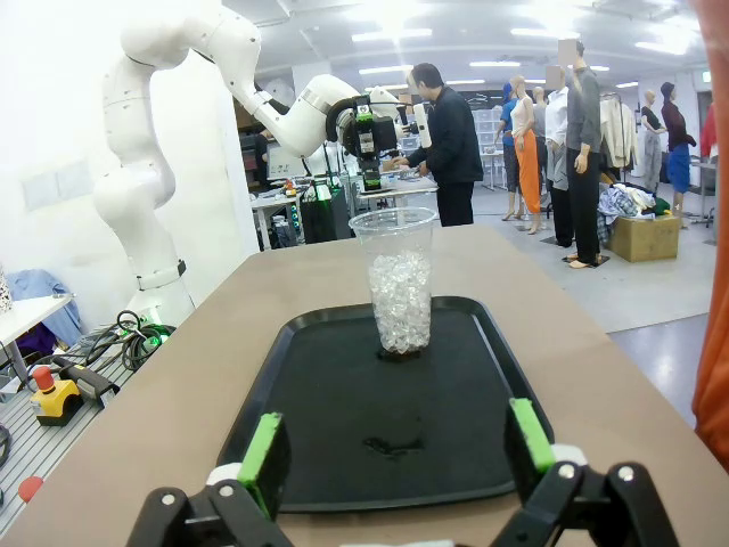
[request] How far is point <285, 29> from where the picture was taken? Round it.
[reply] roughly 13ft
[request] Is point <628, 206> out past 20ft from the camera?
[reply] no
[request] How much distance separates the camera from point <308, 202>? Round it.
[reply] roughly 10ft
[request] Relative to the camera, is point <325, 272> farther off than point <653, 47>?
[reply] no
[request] Range to point <362, 43>? Round it.
[reply] roughly 15ft
[request] Is point <211, 361> at less than 4ft from the camera?
[reply] yes
[request] What's the spatial distance between point <628, 206> and point <308, 202>? Round it.
[reply] roughly 9ft
